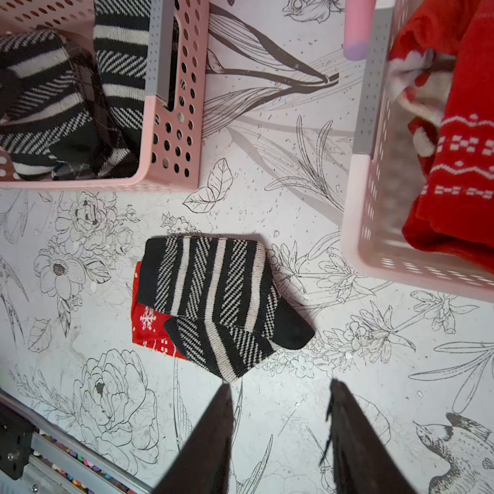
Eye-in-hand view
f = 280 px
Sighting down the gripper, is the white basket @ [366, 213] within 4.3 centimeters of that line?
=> No.
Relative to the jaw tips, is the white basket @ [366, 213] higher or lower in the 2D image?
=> Higher.
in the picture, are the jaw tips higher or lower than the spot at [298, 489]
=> Higher.
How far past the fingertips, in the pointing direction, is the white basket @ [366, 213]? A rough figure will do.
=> About 10 centimeters.
